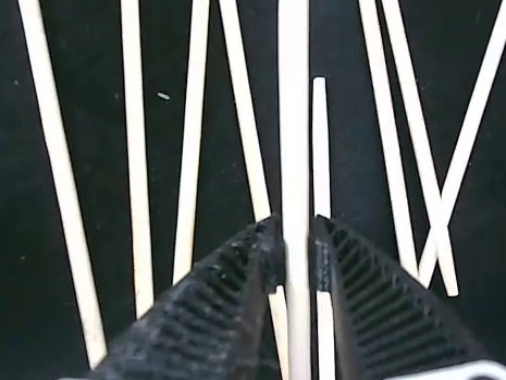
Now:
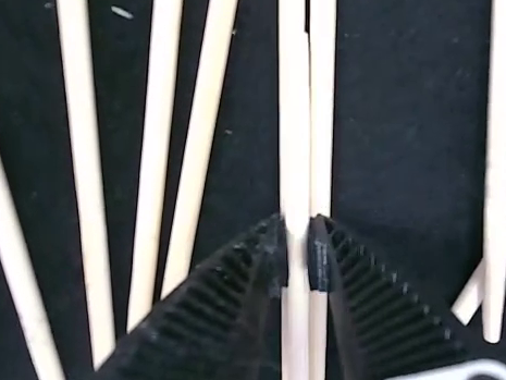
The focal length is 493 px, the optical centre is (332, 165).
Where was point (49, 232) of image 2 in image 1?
[109, 251]
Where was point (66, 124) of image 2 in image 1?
[125, 169]
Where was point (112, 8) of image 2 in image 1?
[157, 93]
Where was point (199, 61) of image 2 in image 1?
[212, 118]
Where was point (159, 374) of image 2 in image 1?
on the gripper
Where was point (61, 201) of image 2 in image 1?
[119, 226]
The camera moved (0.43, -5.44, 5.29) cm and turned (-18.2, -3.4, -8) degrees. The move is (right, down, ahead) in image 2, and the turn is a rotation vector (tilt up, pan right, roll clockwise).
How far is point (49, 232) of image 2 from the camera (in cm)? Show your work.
Same point in image 1: (109, 251)
Lens distortion: small
Corrected for the turn = (109, 251) rotated by (18.2, 3.4, 8) degrees = (144, 64)
Disparity in y = 64 - 232 = -168 px
Pixels from centre = 64 - 165 = -101 px
Depth = (focal length · move down - pixels from centre · move ahead) / disparity = (493 · (-5.44) - (-101) · 5.29) / (-168) = (-2681.92 - (-534.29)) / (-168) = -2147.63 / (-168) = 12.8 cm
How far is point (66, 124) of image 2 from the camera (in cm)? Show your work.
Same point in image 1: (125, 169)
Lens distortion: small
Corrected for the turn = (125, 169) rotated by (18.2, 3.4, 8) degrees = (161, -19)
Disparity in y = -19 - 124 = -143 px
Pixels from centre = -19 - 165 = -184 px
Depth = (focal length · move down - pixels from centre · move ahead) / disparity = (493 · (-5.44) - (-184) · 5.29) / (-143) = (-2681.92 - (-973.36)) / (-143) = -1708.56 / (-143) = 11.9 cm
